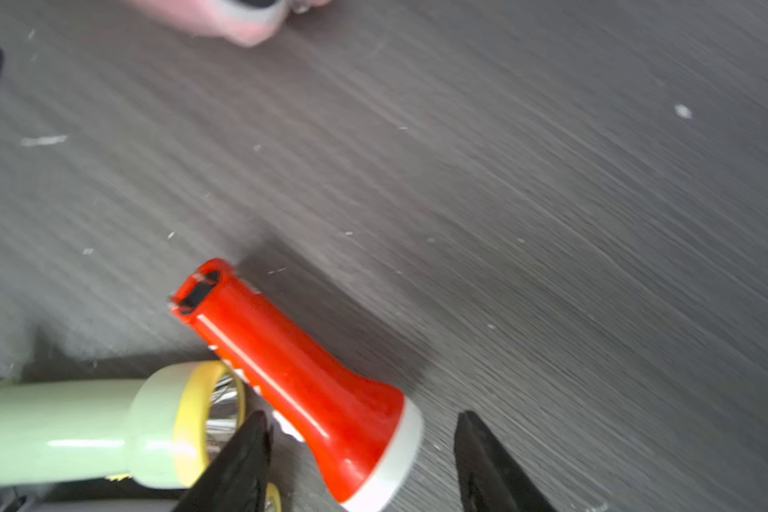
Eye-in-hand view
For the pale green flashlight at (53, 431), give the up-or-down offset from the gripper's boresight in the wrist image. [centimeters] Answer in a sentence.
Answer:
Viewed through the wrist-mounted camera, the pale green flashlight at (53, 431) is displaced vertically from the gripper's boresight by 4.0 cm down.
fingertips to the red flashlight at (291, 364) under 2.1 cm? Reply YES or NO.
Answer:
NO
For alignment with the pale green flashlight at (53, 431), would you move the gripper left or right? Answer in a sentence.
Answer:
To center on the pale green flashlight at (53, 431), the arm must translate left.
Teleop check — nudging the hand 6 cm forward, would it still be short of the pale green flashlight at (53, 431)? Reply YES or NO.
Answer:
NO
